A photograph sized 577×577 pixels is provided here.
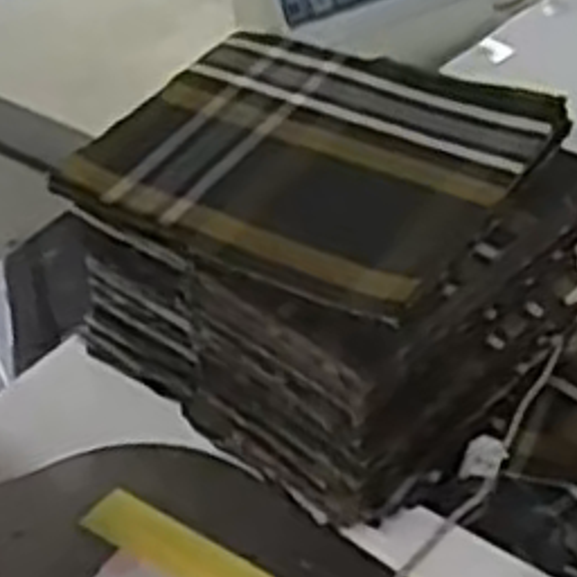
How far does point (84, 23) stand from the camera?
941 mm

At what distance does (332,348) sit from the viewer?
488mm

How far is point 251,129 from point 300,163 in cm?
3.4

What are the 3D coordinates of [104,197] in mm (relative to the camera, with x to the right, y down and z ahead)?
(-73, -36, 537)

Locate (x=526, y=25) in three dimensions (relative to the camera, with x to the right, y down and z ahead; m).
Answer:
(0.154, -0.169, 0.864)

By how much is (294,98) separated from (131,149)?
0.08 m

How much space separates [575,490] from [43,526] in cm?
22.6

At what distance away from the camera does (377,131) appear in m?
0.56

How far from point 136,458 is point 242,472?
0.05 m

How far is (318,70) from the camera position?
0.60m

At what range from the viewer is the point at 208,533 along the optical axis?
1.826ft

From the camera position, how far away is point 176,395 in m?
0.60

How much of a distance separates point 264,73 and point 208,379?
14.2 cm

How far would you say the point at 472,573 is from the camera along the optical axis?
532 millimetres

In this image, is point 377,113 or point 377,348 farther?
point 377,113

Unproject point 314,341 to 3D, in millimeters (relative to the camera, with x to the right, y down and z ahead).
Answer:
(10, 20, 492)

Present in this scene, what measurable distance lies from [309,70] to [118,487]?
0.668 ft

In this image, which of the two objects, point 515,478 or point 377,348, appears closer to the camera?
point 377,348

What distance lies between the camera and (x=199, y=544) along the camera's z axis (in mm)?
551

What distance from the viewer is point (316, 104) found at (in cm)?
57.8

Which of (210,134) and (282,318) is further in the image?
(210,134)
